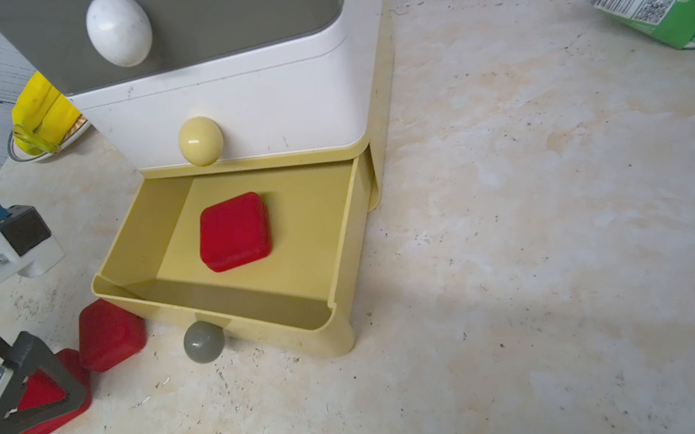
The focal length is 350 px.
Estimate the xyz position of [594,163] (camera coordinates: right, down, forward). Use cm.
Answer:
(16.2, -3.2, 27.2)

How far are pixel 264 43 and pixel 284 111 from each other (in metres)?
0.039

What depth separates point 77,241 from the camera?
34.8 cm

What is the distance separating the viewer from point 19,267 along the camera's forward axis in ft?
0.663

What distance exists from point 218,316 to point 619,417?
0.223 m

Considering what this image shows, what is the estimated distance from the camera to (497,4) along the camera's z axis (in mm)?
380

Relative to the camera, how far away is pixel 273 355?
241mm

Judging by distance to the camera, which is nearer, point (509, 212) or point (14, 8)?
point (14, 8)

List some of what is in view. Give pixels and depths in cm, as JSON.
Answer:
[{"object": "round grey knob", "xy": [203, 341], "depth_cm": 21.4}]

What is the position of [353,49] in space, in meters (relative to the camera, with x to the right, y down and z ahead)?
(0.001, -0.086, 0.203)

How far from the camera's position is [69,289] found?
12.37 inches

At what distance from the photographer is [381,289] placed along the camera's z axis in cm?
25.2

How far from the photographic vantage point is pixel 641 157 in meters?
0.267

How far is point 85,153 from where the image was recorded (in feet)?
1.416

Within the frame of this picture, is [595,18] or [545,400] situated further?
[595,18]

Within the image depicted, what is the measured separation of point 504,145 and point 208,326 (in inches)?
10.01

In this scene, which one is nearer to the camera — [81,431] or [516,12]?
[81,431]

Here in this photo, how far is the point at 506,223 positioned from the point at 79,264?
40.8 cm
